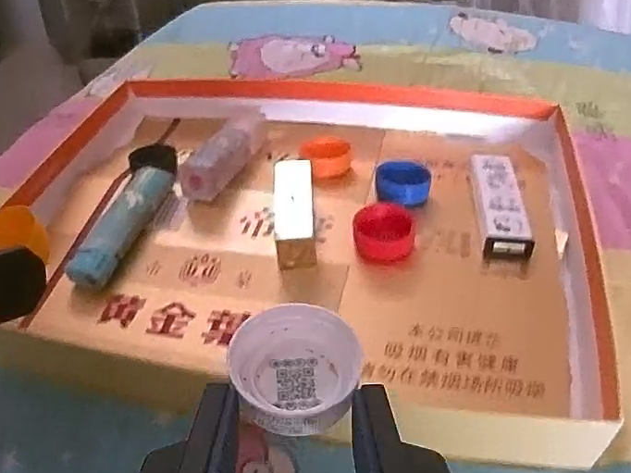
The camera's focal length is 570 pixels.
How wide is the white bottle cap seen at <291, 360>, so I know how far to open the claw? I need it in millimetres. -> I'd estimate 29 mm.
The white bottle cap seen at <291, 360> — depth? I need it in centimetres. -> Somewhere near 13.1 cm.
